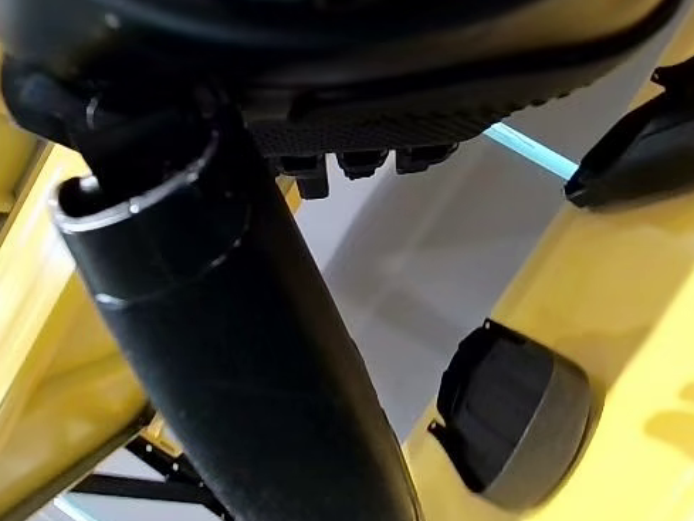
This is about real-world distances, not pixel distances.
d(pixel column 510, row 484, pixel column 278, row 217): 12.5 in.
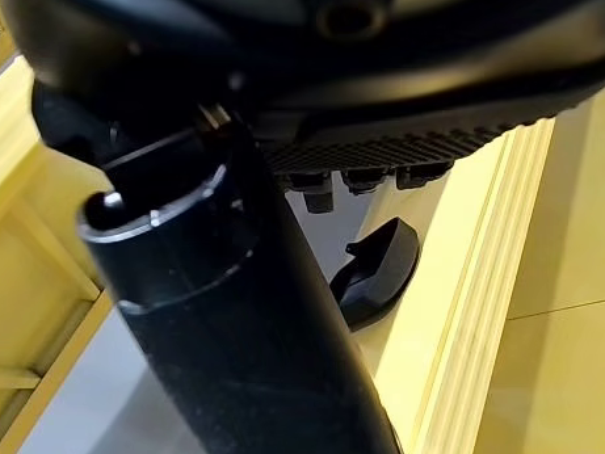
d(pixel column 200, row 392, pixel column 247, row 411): 0.3 in.
